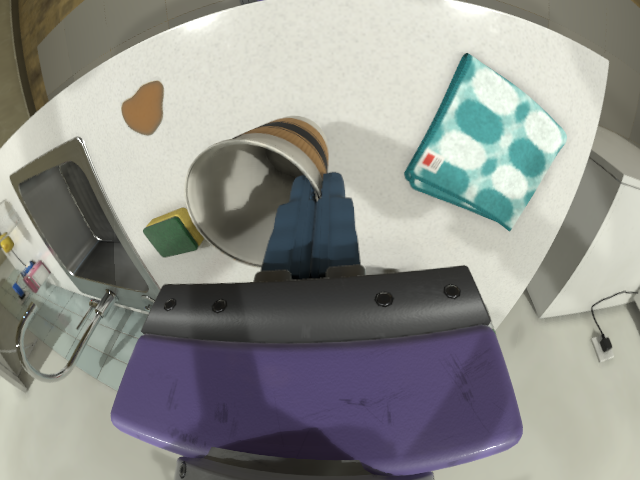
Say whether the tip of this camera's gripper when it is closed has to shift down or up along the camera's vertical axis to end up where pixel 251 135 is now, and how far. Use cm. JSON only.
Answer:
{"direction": "up", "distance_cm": 3.2}

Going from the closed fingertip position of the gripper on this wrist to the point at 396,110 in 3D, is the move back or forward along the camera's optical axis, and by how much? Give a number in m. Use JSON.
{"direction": "forward", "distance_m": 0.093}

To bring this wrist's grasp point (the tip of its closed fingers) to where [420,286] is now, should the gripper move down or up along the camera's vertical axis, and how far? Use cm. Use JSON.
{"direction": "down", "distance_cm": 3.8}

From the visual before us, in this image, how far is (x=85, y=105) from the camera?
0.253 metres

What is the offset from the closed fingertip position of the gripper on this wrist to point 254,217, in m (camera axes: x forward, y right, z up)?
(0.049, -0.052, -0.009)

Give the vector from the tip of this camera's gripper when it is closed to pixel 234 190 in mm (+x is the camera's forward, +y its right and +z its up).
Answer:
(43, -67, 12)

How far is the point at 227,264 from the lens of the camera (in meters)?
0.435

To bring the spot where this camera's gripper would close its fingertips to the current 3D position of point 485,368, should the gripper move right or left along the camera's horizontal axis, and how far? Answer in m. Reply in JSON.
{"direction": "right", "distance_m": 0.033}

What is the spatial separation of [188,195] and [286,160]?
4.41 inches

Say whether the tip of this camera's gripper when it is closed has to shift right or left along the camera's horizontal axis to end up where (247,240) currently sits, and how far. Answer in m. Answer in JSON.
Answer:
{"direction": "left", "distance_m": 0.053}

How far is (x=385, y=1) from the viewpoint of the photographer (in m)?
0.170

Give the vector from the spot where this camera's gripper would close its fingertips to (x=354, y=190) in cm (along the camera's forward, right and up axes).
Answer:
(16.4, 4.2, 3.4)

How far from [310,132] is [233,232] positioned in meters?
0.091

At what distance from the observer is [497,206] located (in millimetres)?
283

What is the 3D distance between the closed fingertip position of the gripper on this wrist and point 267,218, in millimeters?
69

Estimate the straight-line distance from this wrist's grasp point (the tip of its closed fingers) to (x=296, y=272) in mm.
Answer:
75

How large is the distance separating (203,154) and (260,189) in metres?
0.091

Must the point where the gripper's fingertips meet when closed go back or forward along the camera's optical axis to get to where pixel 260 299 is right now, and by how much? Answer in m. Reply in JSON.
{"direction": "back", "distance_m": 0.085}

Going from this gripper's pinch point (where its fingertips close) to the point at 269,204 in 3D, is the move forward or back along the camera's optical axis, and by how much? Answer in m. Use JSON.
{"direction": "forward", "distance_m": 0.064}

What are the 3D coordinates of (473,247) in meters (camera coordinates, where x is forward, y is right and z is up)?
(0.346, 0.229, -0.011)
